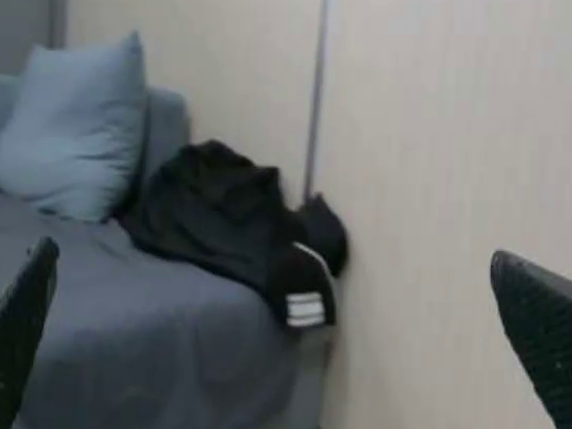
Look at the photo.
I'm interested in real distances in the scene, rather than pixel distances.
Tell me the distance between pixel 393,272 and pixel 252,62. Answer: around 0.526 meters
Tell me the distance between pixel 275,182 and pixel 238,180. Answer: around 0.086 meters
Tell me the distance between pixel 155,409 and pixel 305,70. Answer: around 0.669 meters
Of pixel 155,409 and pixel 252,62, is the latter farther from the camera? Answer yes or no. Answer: yes
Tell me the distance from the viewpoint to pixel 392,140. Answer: around 1.029 meters
